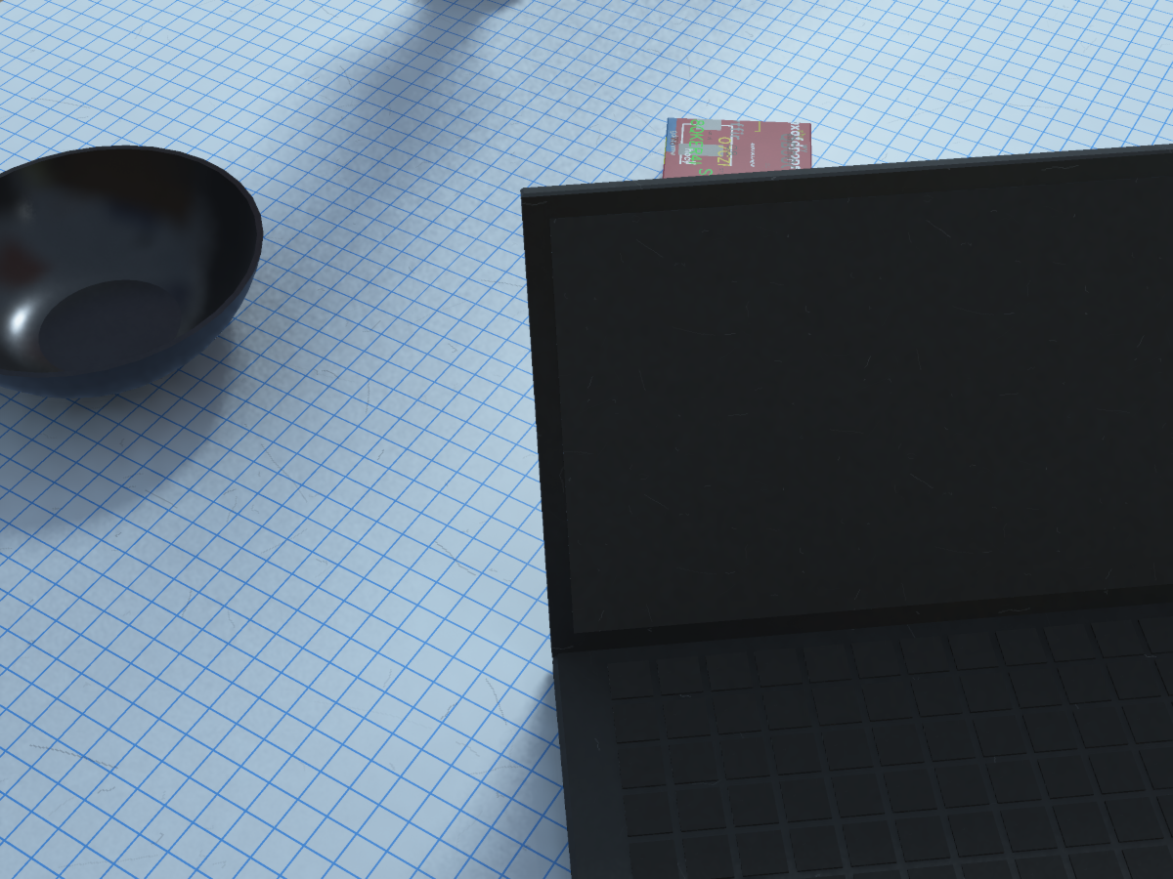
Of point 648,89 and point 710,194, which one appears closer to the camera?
point 710,194

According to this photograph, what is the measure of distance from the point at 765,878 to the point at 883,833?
45 millimetres

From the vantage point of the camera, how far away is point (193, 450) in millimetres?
685

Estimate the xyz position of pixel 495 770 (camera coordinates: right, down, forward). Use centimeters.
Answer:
(-3.4, 12.4, 57.3)

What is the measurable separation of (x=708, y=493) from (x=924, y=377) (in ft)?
0.291

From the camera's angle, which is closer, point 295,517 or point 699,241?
point 699,241

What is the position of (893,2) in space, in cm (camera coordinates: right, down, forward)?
(18.6, -26.4, 92.4)

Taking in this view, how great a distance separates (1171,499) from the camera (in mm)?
583

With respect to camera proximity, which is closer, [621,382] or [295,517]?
[621,382]

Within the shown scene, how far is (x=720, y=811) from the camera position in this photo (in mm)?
546

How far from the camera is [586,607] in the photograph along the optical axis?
58.4 cm

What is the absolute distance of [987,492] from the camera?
1.885 feet

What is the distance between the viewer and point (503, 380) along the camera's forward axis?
2.336 ft

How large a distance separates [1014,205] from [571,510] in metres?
0.190

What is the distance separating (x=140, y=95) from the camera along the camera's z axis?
87.1 centimetres

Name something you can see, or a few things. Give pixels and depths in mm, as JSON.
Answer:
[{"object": "bowl", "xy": [118, 267], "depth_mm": 762}]

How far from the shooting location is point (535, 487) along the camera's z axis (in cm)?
66.7

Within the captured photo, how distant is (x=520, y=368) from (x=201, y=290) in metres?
0.164
